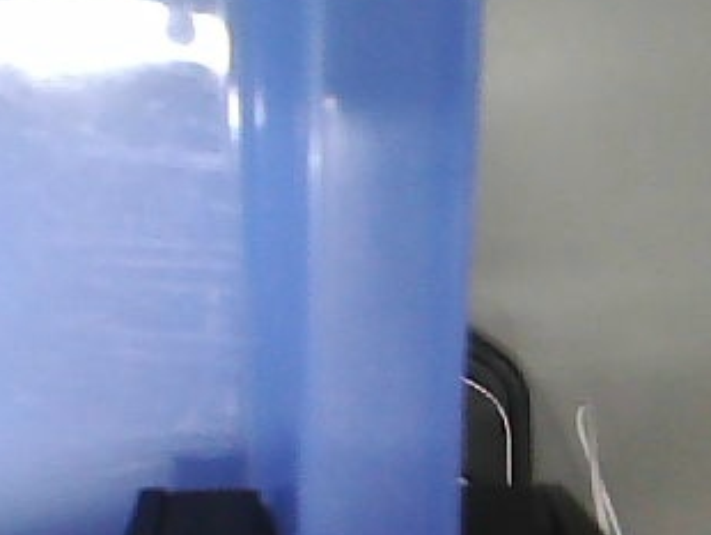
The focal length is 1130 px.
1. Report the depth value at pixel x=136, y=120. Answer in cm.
12.7
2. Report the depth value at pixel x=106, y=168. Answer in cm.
12.9
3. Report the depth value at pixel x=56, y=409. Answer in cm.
13.4
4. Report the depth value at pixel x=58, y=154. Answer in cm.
12.9
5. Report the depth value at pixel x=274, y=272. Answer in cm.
11.9
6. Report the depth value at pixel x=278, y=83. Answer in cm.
11.2
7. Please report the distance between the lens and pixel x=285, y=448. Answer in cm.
10.9
